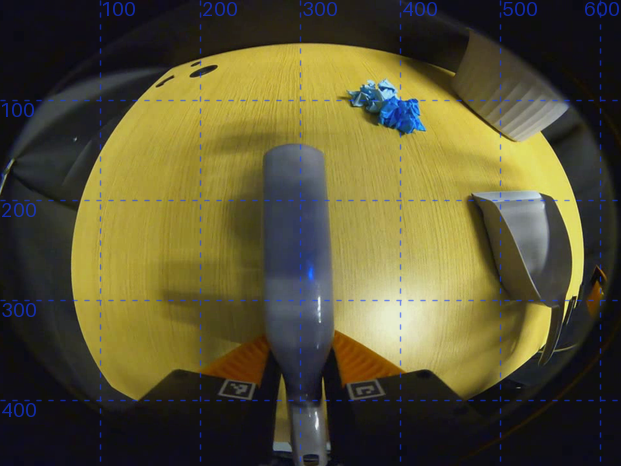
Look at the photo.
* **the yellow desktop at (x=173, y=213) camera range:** 15.2 centimetres
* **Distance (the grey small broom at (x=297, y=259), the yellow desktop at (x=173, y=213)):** 12.8 centimetres
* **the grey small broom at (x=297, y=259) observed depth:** 9.9 centimetres
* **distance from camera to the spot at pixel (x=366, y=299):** 14.2 centimetres
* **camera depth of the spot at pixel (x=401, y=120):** 16.3 centimetres
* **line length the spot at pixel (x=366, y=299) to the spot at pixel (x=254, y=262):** 8.8 centimetres
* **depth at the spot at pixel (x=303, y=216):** 10.4 centimetres
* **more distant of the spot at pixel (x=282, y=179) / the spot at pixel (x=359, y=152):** the spot at pixel (x=359, y=152)
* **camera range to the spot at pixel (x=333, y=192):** 16.0 centimetres
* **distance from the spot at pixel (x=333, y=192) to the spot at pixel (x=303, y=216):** 6.6 centimetres
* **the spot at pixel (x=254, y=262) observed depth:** 14.5 centimetres
